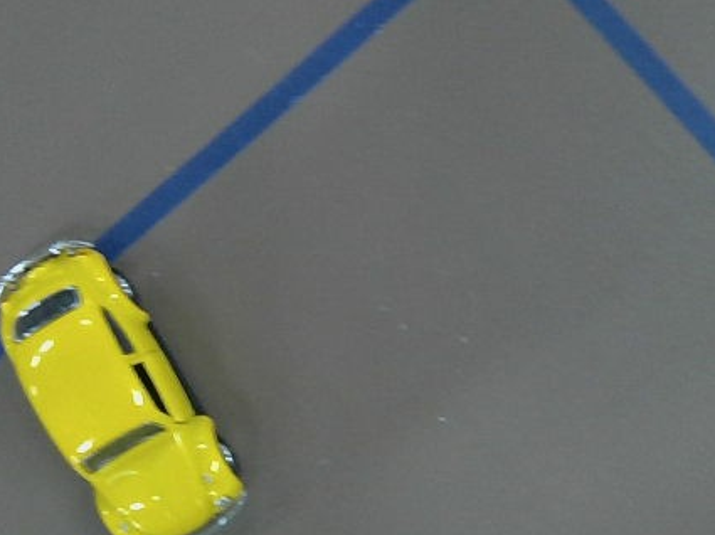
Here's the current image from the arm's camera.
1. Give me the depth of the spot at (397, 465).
roughly 259 mm
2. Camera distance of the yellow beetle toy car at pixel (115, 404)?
roughly 232 mm
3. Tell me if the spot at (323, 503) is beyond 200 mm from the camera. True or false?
true
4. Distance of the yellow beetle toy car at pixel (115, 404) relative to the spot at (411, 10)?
roughly 162 mm
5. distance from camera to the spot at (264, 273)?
roughly 262 mm
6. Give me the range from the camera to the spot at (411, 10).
roughly 269 mm
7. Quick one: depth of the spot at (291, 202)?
roughly 264 mm
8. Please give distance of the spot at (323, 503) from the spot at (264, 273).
roughly 81 mm
